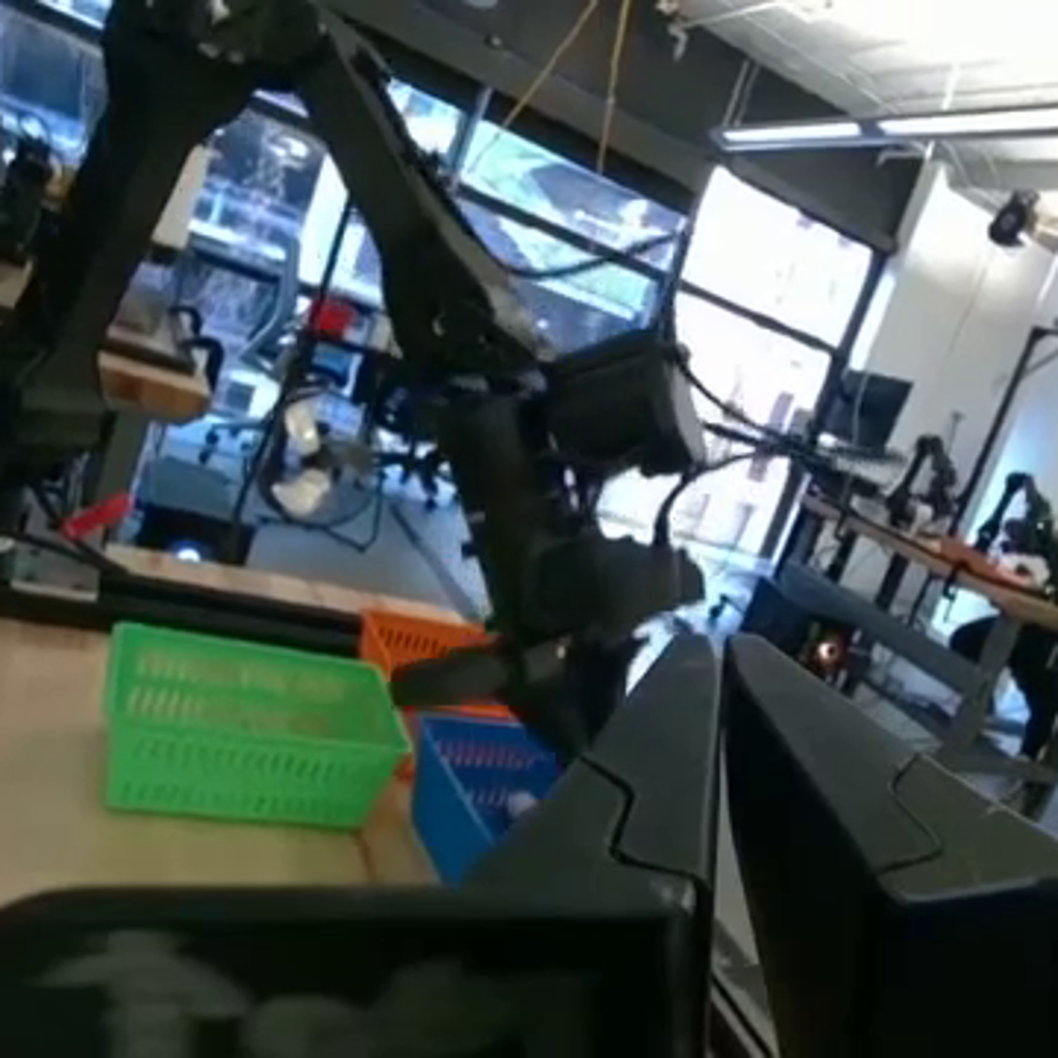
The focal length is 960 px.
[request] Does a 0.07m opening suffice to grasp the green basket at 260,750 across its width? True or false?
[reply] false
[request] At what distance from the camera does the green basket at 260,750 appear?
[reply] It's 0.476m away.
